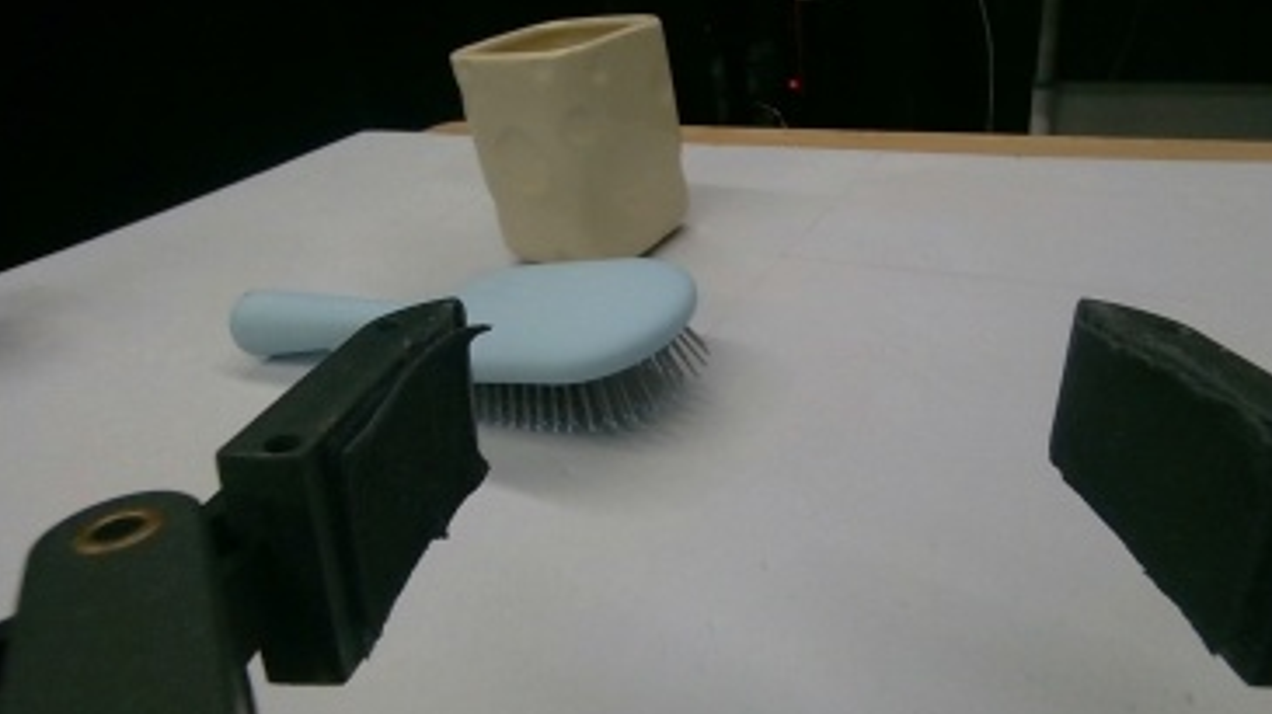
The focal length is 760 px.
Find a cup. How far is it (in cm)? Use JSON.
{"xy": [562, 81], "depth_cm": 31.7}
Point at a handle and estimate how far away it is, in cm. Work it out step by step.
Position in the image: (287, 322)
Opposite edges: (314, 349), (318, 294)
Apparent size = sqrt((318 - 314)^2 + (349 - 294)^2) = 55 px
Real size: about 2.4 cm
Depth = focal length * real size / apparent size = 760 * 2.4 / 55 = 33.2 cm
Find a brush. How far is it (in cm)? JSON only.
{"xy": [587, 353], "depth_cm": 23.3}
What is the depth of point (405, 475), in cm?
8.0
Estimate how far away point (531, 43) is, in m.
0.382
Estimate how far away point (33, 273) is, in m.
0.494
